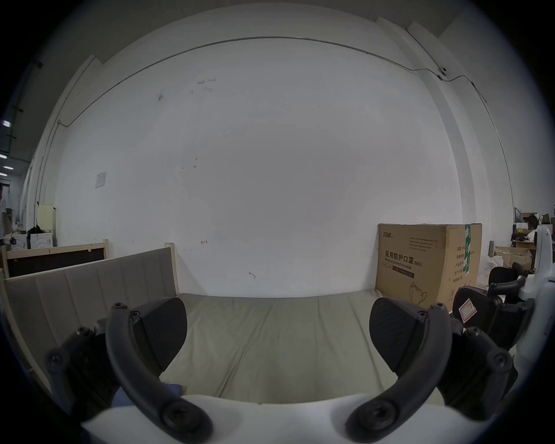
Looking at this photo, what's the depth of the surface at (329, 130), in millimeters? It's 1071 millimeters away.
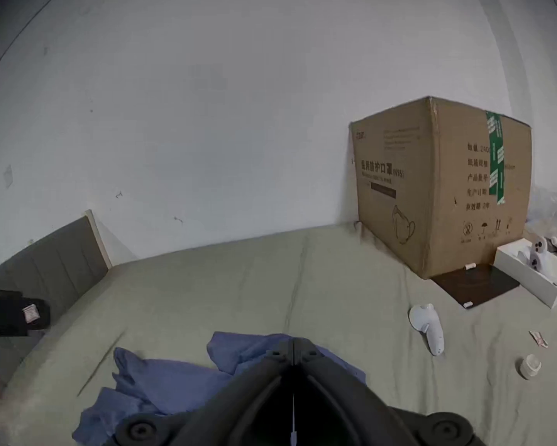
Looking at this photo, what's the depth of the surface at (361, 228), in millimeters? It's 979 millimeters away.
